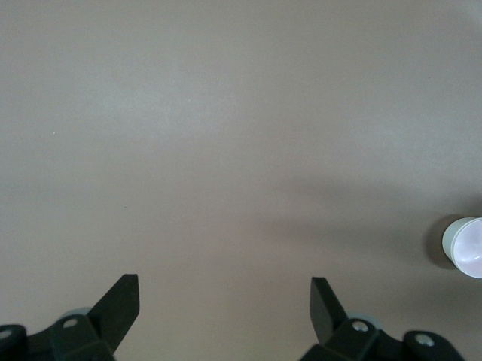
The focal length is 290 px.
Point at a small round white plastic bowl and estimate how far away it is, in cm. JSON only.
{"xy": [462, 236], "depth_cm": 55.2}
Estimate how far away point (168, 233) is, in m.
0.605
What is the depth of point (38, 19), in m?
0.564
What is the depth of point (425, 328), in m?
0.610
